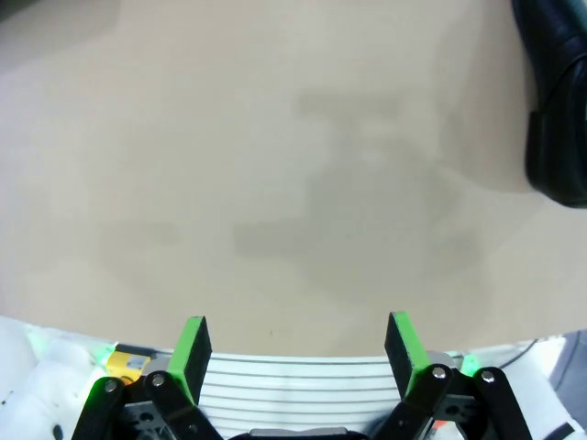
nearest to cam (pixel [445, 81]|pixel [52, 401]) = pixel [445, 81]
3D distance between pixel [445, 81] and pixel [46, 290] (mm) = 468
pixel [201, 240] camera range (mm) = 287
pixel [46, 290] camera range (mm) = 314
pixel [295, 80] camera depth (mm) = 244
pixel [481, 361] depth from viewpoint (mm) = 461
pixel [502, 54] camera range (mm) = 226
